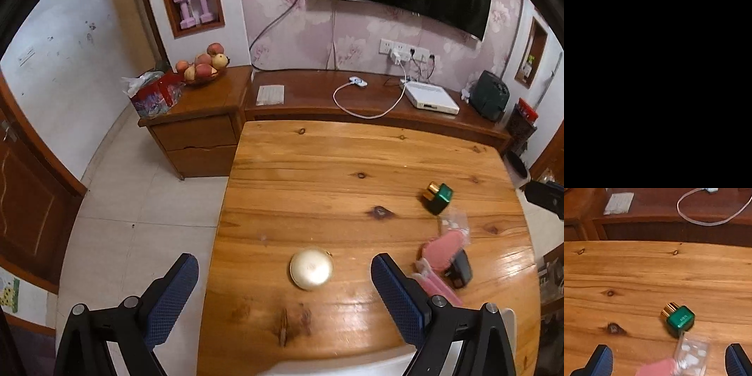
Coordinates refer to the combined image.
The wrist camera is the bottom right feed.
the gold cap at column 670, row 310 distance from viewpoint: 12.4 inches
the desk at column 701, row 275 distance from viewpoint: 15.1 inches
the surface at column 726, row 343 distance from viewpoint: 12.1 inches
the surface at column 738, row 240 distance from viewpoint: 39.8 inches
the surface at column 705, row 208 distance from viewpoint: 37.7 inches
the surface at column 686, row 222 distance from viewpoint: 37.7 inches
